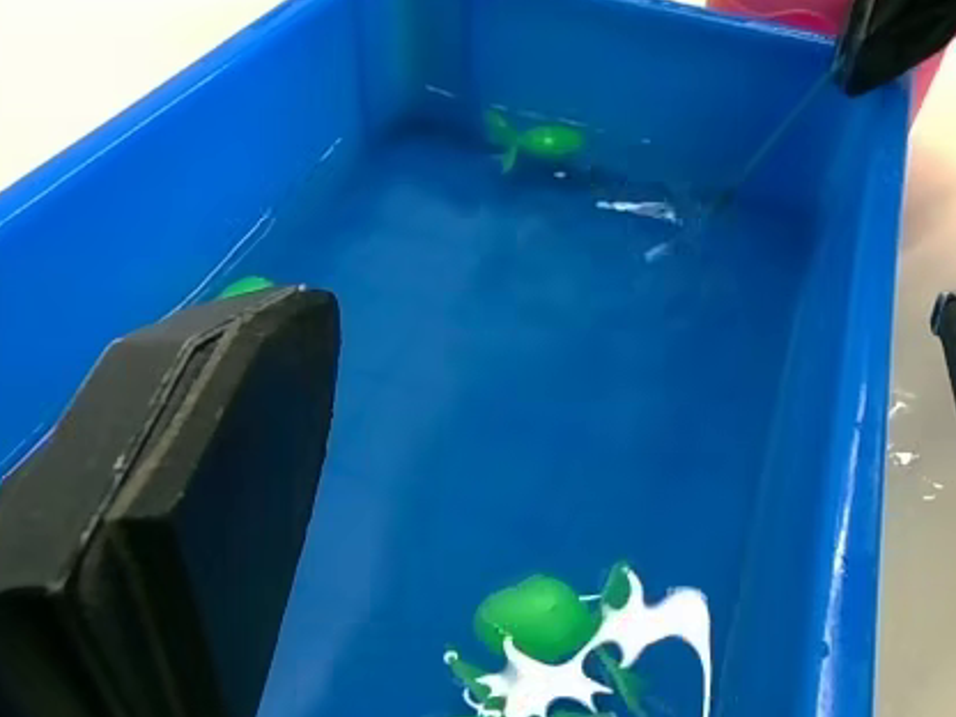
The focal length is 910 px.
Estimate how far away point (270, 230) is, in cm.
28.1
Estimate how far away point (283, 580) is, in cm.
7.9
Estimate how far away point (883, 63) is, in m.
0.252
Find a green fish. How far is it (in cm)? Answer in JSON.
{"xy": [552, 145], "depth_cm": 33.2}
